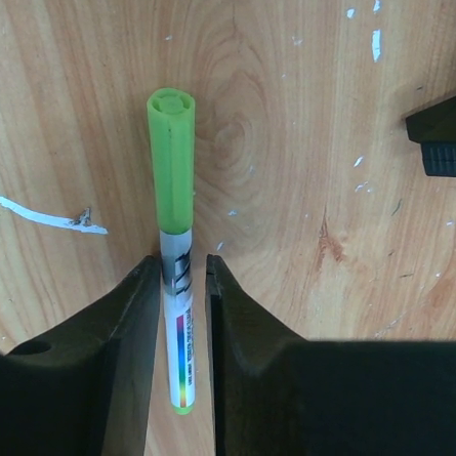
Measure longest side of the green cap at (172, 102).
4.4cm
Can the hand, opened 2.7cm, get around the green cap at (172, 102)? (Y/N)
Y
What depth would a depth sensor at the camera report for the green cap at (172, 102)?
11.3cm
